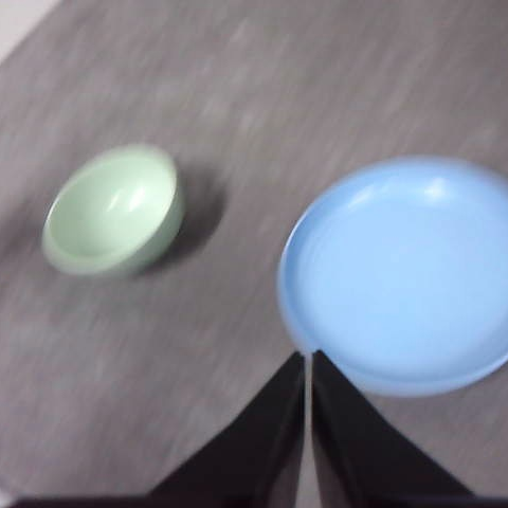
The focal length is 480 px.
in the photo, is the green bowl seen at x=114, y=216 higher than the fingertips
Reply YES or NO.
YES.
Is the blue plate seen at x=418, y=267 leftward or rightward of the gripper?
Right.
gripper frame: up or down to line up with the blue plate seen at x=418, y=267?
Down.
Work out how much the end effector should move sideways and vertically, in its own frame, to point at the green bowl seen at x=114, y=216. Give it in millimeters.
Left 200mm and down 74mm.
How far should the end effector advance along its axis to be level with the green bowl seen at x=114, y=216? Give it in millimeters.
~376mm.
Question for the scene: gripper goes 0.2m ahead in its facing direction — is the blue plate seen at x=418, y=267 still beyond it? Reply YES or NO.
YES.
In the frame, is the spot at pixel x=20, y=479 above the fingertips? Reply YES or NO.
NO.
